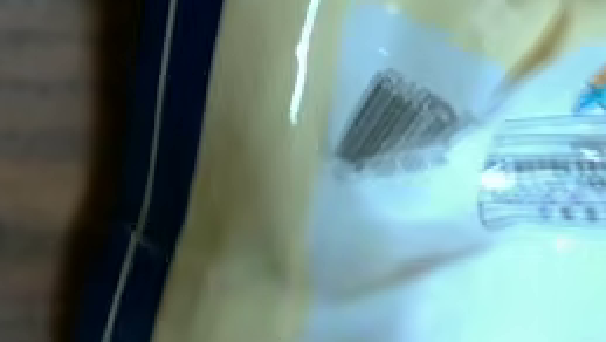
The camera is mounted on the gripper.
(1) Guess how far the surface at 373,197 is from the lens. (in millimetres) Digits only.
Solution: 125
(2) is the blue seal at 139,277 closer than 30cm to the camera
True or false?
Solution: true
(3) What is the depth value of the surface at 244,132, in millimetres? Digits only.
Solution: 109
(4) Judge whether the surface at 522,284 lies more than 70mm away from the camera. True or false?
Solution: true
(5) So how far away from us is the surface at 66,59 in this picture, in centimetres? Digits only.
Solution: 10.7
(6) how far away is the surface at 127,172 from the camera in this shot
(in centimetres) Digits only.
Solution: 11.6
